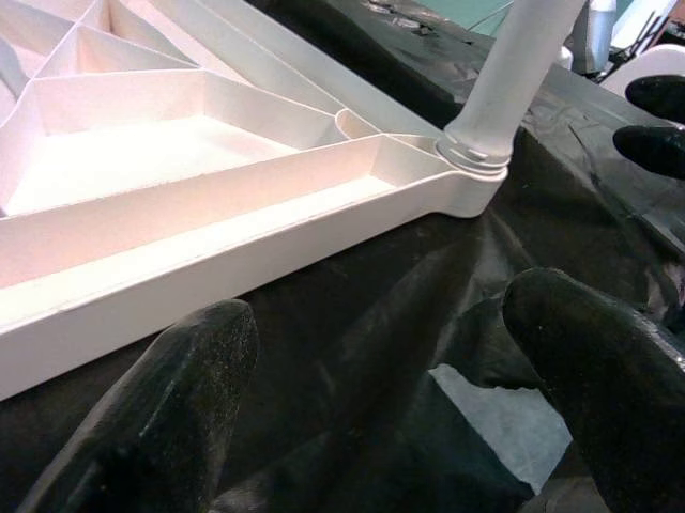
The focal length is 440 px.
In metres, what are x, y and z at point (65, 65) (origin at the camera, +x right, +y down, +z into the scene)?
(-0.182, -0.123, 0.278)

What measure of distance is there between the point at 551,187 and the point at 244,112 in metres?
0.24

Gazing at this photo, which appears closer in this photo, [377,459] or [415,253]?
[377,459]

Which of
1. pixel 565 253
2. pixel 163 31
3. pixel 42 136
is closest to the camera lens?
pixel 42 136

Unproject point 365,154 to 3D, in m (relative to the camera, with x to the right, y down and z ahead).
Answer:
(0.011, -0.066, 0.282)

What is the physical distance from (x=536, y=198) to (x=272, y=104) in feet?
0.67

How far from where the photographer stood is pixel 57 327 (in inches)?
5.16

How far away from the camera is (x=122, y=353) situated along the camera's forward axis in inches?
6.31

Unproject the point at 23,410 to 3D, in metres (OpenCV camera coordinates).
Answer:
(-0.105, 0.050, 0.140)

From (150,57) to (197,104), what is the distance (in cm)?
4.0

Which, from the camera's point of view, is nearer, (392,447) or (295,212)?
(392,447)

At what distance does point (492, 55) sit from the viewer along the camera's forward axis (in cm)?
25.0

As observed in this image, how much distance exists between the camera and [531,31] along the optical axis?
0.23m

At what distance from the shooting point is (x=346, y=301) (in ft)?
0.70

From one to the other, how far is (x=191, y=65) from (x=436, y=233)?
19.5cm

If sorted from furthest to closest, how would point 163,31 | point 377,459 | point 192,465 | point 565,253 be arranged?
1. point 163,31
2. point 565,253
3. point 377,459
4. point 192,465

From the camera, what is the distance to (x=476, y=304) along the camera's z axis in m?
0.23

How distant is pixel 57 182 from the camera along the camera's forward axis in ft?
0.71

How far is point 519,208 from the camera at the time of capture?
1.032ft

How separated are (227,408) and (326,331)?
0.11 metres

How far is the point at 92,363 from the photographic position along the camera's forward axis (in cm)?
15.5

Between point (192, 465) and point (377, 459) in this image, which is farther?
point (377, 459)

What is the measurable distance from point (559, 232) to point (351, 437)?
21.9cm
